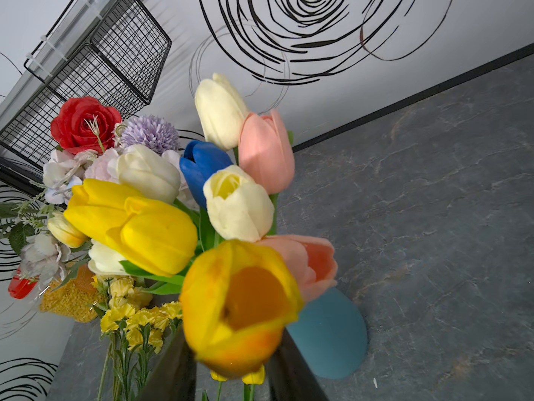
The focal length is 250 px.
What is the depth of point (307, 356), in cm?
24.5
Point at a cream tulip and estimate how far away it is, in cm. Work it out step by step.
Location: (146, 172)
Edge pixels: (119, 157), (178, 189)
Apparent size = √((178 - 119)² + (189 - 157)²) = 67 px
True size ≈ 4.2 cm
Distance = focal length · true size / apparent size = 250 · 4.2 / 67 = 15.7 cm
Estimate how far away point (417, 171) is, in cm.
38.2
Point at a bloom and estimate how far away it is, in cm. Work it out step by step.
Location: (239, 204)
Edge pixels: (210, 220), (266, 191)
Apparent size = √((266 - 210)² + (220 - 191)²) = 63 px
True size ≈ 3.0 cm
Distance = focal length · true size / apparent size = 250 · 3.0 / 63 = 11.9 cm
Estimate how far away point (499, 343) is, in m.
0.251
